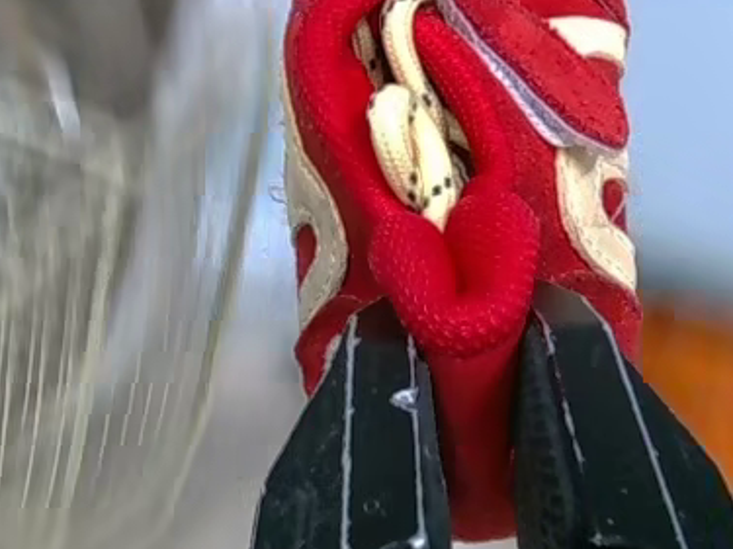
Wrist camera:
Give an estimate of the distance between pixel (378,141) and pixel (606,247). Measure in centimetres.
3.4 cm.
Give an estimate of the distance between pixel (475,170) and pixel (544,180). Measure in centimetres.
1.0 cm.
Give an estimate of the distance between pixel (532,233) and pixel (51,108). Measure in centimetres.
21.6 cm.
